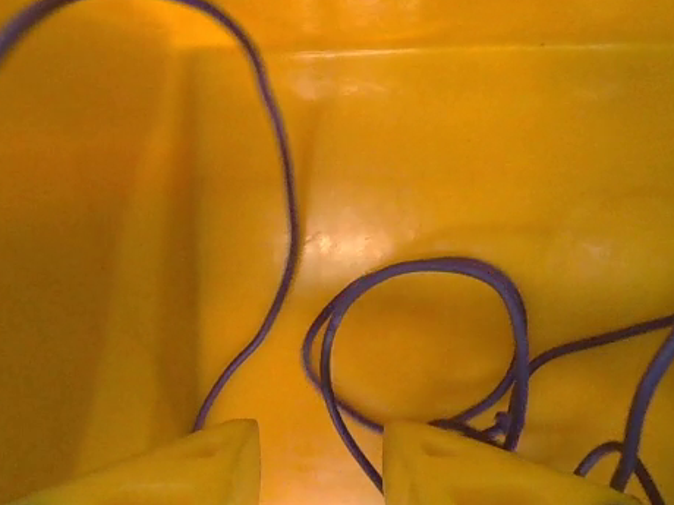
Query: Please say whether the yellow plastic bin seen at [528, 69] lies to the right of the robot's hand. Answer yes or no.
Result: yes
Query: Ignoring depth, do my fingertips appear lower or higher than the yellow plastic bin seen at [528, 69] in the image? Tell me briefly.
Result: In the image, the fingertips appear lower than the yellow plastic bin seen at [528, 69].
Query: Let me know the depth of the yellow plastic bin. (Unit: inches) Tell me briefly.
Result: 4.0 in, roughly.
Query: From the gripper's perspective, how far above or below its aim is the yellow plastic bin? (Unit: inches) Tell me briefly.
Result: That's 2.1 in up, gripper frame.
